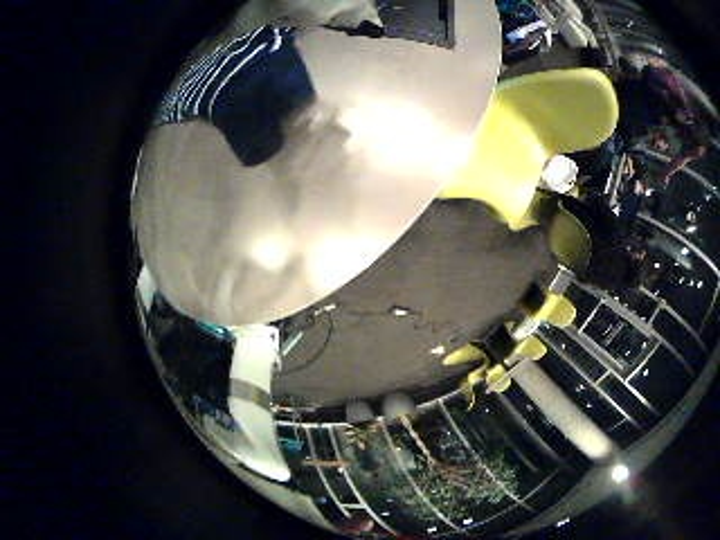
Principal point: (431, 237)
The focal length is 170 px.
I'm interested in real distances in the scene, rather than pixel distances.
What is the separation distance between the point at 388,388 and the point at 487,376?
1617 millimetres

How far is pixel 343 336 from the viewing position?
1.163 m

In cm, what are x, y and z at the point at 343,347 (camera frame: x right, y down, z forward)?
(-78.1, 96.8, 121.3)

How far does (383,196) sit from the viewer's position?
0.627ft

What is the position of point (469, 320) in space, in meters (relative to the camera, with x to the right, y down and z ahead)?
(0.441, 0.981, 1.850)

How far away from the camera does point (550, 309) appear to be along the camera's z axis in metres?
1.971

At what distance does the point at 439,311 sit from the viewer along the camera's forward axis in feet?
5.027

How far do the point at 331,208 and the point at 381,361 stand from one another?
6.411 feet

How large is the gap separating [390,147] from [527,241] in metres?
1.921

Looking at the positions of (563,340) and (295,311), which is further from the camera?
(563,340)

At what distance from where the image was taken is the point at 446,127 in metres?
0.188

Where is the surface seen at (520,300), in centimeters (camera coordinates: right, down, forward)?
(136.7, 96.3, 231.9)

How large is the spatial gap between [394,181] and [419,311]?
1419mm

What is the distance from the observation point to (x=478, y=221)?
1.283 m

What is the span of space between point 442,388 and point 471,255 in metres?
3.107

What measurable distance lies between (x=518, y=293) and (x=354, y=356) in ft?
7.140

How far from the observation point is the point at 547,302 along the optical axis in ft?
6.282

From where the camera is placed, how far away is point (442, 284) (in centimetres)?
138.7

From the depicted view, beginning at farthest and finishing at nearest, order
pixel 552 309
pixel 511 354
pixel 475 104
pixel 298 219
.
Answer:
pixel 511 354 > pixel 552 309 > pixel 475 104 > pixel 298 219

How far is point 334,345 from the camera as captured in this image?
1162 mm

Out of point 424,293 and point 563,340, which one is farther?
point 563,340

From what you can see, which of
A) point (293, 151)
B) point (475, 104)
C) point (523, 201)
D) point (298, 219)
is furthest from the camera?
point (523, 201)

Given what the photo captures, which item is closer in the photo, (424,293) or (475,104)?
(475,104)
